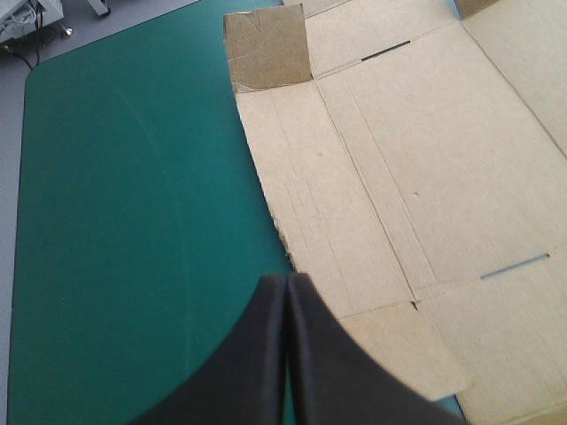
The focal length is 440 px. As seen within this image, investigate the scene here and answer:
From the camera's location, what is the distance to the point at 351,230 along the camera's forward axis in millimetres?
409

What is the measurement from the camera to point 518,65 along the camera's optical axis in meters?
0.443

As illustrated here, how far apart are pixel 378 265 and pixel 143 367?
230mm

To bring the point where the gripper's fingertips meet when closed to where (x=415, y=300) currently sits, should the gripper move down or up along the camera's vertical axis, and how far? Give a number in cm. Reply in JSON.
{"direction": "down", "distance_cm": 6.1}

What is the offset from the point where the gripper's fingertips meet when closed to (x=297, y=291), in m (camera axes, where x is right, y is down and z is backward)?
(0.002, -0.008, 0.017)

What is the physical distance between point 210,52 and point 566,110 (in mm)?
390

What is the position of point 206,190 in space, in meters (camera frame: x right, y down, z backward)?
(-0.077, 0.000, -0.461)

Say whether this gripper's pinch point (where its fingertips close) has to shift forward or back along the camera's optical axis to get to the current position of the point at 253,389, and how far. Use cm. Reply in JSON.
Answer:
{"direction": "back", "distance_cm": 5.3}

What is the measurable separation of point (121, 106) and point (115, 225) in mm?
159

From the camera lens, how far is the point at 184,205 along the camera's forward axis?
1.508 feet

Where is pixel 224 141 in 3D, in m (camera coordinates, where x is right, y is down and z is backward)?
(-0.062, -0.055, -0.484)

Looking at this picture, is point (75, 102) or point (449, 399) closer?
point (449, 399)

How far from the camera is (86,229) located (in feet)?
1.559

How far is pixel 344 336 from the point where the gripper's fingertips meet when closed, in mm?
38

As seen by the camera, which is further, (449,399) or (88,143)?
(88,143)

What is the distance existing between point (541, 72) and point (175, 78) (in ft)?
1.312

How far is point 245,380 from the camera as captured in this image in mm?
70

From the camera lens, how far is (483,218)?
0.387 metres

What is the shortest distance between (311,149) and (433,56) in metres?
0.166

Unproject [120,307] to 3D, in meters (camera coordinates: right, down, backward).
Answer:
(-0.154, 0.114, -0.427)

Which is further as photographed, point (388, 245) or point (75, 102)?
point (75, 102)

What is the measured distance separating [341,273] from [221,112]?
0.231 meters

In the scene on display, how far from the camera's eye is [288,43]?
47.0 cm

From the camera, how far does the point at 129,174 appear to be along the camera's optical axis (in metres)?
0.494

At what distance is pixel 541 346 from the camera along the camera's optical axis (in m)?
0.337
